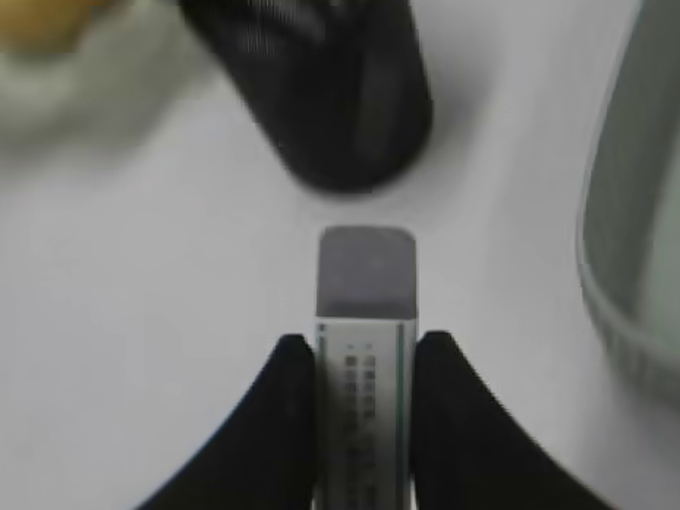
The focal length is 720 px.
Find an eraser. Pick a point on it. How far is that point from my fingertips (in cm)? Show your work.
Where the fingertips would meet: pixel (368, 387), depth: about 12.1 cm
Eraser: pixel (367, 292), depth: about 10.5 cm
Ahead = object depth - fingertip depth = 10.5 - 12.1 = -1.6 cm
Right of the fingertips: about 0.0 cm
Down from the fingertips: about -1.7 cm
Distance = sqrt(ahead^2 + right^2 + down^2) = sqrt((-1.6)^2 + 0.0^2 + (-1.7)^2) = 2.3 cm
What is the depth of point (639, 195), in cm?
27.9
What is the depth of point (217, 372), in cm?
30.8
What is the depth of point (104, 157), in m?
0.360
